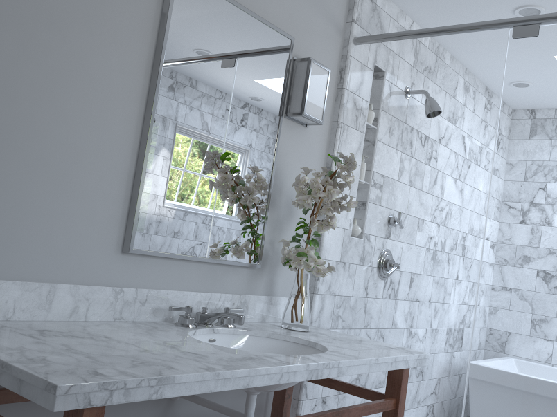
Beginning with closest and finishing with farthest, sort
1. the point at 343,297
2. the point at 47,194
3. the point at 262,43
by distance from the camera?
the point at 47,194 → the point at 262,43 → the point at 343,297

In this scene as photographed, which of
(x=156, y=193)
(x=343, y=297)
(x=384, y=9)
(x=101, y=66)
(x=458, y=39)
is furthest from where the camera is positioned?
(x=458, y=39)

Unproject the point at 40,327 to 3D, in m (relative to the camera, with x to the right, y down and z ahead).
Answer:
(-0.64, 0.32, 1.64)

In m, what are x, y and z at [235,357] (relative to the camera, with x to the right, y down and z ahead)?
(-0.11, 0.40, 1.64)

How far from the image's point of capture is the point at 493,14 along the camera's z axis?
3205 millimetres

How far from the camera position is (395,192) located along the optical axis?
6.15 metres

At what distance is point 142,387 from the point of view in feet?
4.12

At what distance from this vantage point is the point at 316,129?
2.81 m

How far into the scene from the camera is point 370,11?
303 cm

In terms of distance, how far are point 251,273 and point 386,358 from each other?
2.19 feet

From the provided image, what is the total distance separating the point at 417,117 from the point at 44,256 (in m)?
5.46

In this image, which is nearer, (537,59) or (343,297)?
(343,297)

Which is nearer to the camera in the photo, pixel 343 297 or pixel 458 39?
pixel 343 297

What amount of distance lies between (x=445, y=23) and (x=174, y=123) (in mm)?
1961

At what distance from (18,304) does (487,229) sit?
5752 millimetres

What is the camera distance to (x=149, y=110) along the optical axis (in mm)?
2002

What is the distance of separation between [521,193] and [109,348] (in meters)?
6.19

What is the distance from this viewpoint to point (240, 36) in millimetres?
2316

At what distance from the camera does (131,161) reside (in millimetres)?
1978

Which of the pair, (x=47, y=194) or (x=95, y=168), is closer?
(x=47, y=194)

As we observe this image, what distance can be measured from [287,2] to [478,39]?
491 centimetres

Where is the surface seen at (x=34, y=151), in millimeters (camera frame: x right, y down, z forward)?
(-688, -162, 1702)

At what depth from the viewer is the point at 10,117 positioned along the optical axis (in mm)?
1638
